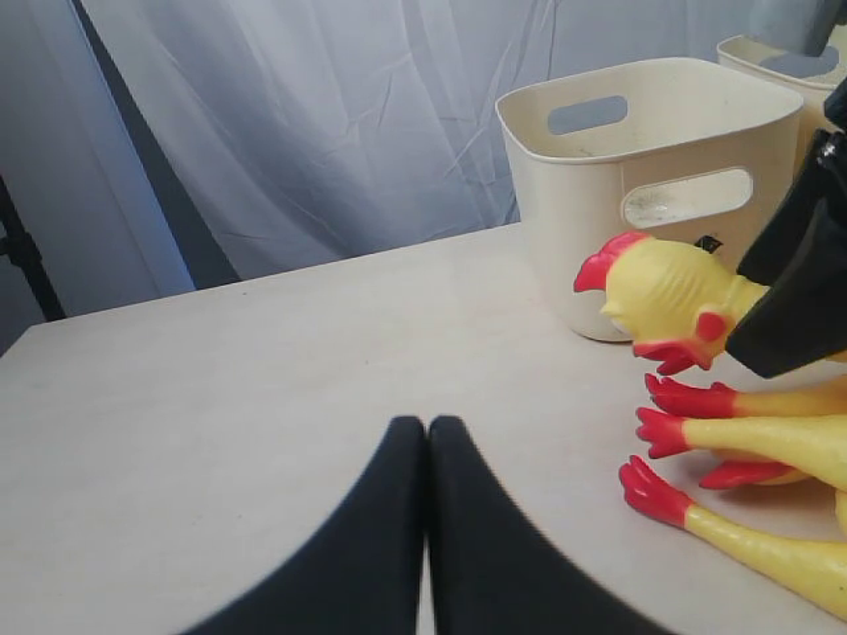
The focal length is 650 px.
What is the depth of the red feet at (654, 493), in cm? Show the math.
Real span ≈ 2.0 cm
Edges: (640, 512), (664, 482)
Apparent span = √((664 − 640)² + (512 − 482)²) = 38 px
Distance from the camera = focal length × real span ÷ apparent span = 650 × 2.0 ÷ 38 = 34.2 cm
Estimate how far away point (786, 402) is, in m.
0.30
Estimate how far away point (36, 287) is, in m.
0.79
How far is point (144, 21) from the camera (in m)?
0.80
